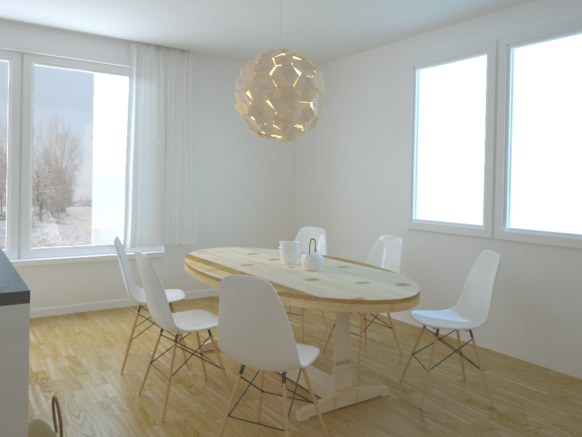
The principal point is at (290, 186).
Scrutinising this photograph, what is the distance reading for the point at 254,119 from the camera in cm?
335

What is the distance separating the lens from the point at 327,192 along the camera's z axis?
581 centimetres

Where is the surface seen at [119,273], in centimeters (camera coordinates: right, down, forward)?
(-175, 88, 513)

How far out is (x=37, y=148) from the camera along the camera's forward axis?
15.6 ft

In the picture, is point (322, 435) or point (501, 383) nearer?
point (322, 435)

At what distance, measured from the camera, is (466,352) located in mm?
3962

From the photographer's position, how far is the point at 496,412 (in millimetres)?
2917

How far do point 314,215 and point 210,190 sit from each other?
1.27m

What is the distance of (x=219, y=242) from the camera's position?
18.9 ft

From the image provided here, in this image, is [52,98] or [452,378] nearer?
[452,378]

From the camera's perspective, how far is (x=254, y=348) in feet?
7.42

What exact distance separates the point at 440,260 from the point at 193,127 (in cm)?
290

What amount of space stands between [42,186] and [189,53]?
202 centimetres

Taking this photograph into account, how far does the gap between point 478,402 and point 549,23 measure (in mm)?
2678

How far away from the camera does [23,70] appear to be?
4.70m

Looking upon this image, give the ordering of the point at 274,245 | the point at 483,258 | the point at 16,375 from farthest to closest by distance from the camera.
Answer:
the point at 274,245 → the point at 483,258 → the point at 16,375

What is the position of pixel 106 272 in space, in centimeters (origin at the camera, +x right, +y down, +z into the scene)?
(-186, 86, 506)

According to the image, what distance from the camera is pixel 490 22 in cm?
407

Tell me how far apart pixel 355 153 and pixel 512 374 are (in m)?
2.66

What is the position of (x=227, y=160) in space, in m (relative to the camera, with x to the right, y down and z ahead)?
(-0.73, -0.31, 5.79)

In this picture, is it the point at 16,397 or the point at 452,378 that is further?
the point at 452,378

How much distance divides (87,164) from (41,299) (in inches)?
53.2

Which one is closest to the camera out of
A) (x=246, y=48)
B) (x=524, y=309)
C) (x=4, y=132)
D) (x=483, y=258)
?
(x=483, y=258)
